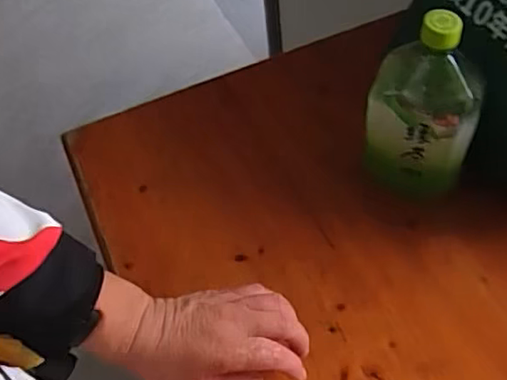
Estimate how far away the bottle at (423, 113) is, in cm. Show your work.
Edge pixels: (452, 11), (394, 187)
Actual size ≈ 18.1 cm
Size in the image = √((452 - 394)² + (187 - 11)²) = 185 px
Focal length ≈ 560 px
Distance = focal length · actual size / size in the image = 560 · 18.1 / 185 = 54.8 cm
